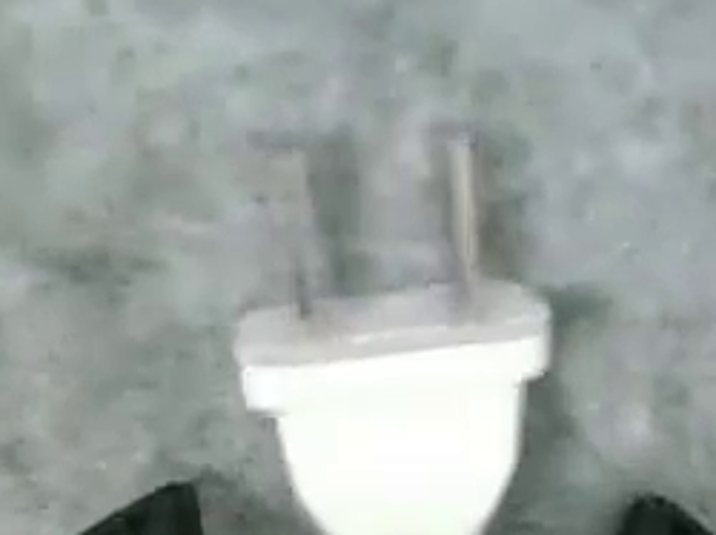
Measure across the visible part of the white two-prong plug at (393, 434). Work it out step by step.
Real size ~ 2.4 cm
Edges: (291, 480), (545, 367)
Apparent size = sqrt((545 - 291)**2 + (480 - 367)**2) = 278 px
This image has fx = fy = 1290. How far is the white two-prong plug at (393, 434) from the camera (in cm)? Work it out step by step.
Distance from the camera = focal length * real size / apparent size = 1290 * 2.4 / 278 = 11.1 cm
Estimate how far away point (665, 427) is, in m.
0.120
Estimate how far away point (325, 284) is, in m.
0.115
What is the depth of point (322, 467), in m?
0.114
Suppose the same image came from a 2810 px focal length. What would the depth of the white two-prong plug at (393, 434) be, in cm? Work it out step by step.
Distance from the camera = focal length * real size / apparent size = 2810 * 2.4 / 278 = 24.3 cm
